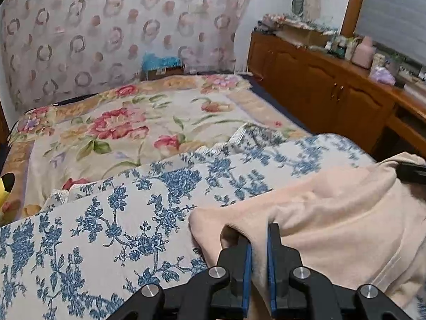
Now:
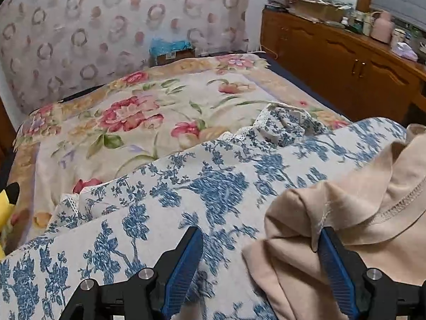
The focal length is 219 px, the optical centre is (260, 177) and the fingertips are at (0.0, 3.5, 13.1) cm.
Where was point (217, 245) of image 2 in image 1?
[172, 217]
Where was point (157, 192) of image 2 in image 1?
[136, 181]
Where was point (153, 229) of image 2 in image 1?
[129, 204]
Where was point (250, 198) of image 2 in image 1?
[201, 187]
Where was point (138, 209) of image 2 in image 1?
[120, 190]
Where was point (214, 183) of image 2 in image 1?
[176, 176]
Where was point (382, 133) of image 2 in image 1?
[326, 146]
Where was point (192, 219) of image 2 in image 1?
[157, 198]
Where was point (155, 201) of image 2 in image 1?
[133, 185]
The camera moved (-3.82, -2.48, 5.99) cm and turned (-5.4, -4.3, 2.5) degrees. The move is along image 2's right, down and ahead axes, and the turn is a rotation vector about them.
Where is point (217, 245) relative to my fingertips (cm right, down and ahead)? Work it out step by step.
In image 1: (172, 217)
Lens distortion: small
Corrected for the turn = (172, 217) rotated by (5.4, 4.3, -2.5) degrees = (193, 198)
Disparity in y = 198 - 245 = -47 px
Pixels from centre = 198 - 177 = 21 px
Depth = (focal length * move down - pixels from centre * move ahead) / disparity = (219 * (-2.48) - 21 * 5.99) / (-47) = (-543.12 - 125.79) / (-47) = -668.91 / (-47) = 14.2 cm
Right of the camera ≈ -2.9 cm
Down from the camera ≈ 4.7 cm
From the fingertips = (right, down, depth) - fingertips = (-2.9, 4.7, 14.2) - (0.0, 3.5, 13.1) = (-2.9, 1.2, 1.1) cm
If I closed now, would that point be between the fingertips? maybe
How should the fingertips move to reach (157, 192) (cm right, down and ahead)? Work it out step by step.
In image 1: (136, 181)
Lens distortion: large, but it has little effect on this depth
Corrected for the turn = (136, 181) rotated by (5.4, 4.3, -2.5) degrees = (157, 165)
Disparity in y = 165 - 192 = -27 px
Pixels from centre = 165 - 177 = -12 px
Depth = (focal length * move down - pixels from centre * move ahead) / disparity = (219 * (-2.48) - (-12) * 5.99) / (-27) = (-543.12 - (-71.88)) / (-27) = -471.24 / (-27) = 17.5 cm
Right of the camera ≈ -8.9 cm
Down from the camera ≈ 1.3 cm
From the fingertips = (right, down, depth) - fingertips = (-8.9, 1.3, 17.5) - (0.0, 3.5, 13.1) = (-8.9, -2.2, 4.4) cm
If I closed now, would that point be between the fingertips? no
